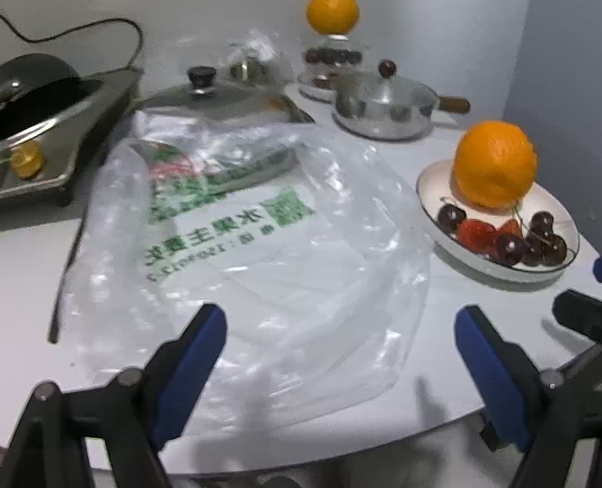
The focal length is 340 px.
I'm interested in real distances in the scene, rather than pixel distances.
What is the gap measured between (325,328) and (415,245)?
0.096 meters

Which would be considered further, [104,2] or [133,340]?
[104,2]

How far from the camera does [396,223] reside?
0.860 ft

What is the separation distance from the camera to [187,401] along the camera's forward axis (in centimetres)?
8.3

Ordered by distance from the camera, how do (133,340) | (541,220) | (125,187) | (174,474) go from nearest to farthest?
(174,474) → (133,340) → (125,187) → (541,220)

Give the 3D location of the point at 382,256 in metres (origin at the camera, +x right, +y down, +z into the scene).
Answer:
(0.063, 0.010, 0.254)

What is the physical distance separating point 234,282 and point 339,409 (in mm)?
128

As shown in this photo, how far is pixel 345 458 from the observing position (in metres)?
0.166

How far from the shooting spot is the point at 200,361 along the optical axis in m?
0.096

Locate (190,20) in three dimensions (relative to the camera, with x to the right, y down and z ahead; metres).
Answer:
(-0.241, -0.449, 0.548)

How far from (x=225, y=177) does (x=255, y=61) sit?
0.302 m

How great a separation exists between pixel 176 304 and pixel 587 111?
643 millimetres

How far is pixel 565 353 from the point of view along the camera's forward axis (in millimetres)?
196

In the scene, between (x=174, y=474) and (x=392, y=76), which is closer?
(x=174, y=474)

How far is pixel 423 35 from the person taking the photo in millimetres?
631

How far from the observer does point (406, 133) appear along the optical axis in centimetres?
44.0

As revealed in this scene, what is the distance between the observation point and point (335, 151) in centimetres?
31.4

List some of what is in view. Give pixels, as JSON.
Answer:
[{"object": "clear plastic bag", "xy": [253, 251]}]
